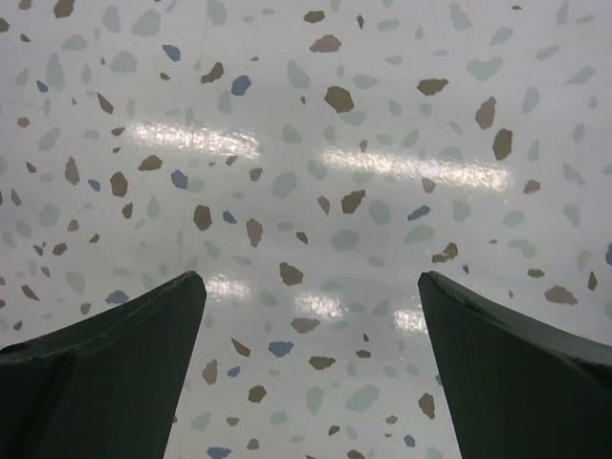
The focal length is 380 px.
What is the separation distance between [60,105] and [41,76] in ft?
0.09

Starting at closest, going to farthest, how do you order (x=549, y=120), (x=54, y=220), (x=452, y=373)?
1. (x=452, y=373)
2. (x=549, y=120)
3. (x=54, y=220)

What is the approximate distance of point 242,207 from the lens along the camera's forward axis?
0.27 metres

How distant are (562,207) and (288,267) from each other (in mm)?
190

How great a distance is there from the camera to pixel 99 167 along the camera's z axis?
0.29 meters

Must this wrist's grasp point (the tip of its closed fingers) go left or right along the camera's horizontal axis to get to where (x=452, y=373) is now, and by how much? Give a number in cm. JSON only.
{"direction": "right", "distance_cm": 4.5}

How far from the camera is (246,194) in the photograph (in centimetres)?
27.3

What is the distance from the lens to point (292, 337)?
27.9 centimetres

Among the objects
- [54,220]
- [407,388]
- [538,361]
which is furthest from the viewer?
[54,220]

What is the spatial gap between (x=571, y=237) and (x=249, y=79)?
9.62 inches

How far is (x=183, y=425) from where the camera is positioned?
0.30 meters

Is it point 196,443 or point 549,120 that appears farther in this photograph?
point 196,443

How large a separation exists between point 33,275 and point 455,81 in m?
0.35

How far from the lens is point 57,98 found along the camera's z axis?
285mm

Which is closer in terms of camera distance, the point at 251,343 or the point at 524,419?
the point at 524,419

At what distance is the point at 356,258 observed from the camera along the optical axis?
10.52 inches

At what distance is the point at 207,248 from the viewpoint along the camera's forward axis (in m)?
0.28

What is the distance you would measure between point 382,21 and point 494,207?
14.5cm

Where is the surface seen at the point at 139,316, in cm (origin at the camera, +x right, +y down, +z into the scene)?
(-4.6, 2.1, 9.8)

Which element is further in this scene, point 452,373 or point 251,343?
point 251,343

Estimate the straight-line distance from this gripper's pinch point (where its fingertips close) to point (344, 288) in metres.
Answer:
0.12

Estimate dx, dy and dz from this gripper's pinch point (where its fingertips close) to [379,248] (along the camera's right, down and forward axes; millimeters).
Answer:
(47, -9, 115)

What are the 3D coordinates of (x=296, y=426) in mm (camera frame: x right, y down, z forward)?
(-13, 145, 285)

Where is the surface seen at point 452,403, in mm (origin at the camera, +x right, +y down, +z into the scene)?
(44, 53, 117)

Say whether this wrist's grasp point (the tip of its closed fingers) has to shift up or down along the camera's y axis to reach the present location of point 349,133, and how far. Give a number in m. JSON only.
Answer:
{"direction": "up", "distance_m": 0.088}

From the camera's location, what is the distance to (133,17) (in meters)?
0.27

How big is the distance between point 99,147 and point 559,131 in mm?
326
